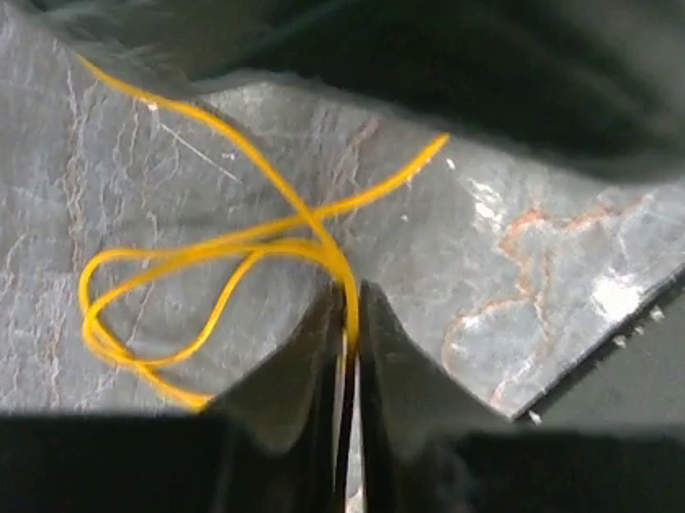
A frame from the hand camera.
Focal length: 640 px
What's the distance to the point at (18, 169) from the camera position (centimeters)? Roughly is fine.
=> 15 cm.
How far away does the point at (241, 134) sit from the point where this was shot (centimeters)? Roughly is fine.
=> 14 cm.
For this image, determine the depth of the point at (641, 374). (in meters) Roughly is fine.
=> 0.17 m.
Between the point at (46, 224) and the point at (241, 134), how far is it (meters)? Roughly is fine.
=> 0.05 m.
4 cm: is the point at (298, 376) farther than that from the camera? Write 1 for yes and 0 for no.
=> 1
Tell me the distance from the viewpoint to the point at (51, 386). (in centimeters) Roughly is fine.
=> 18 cm.
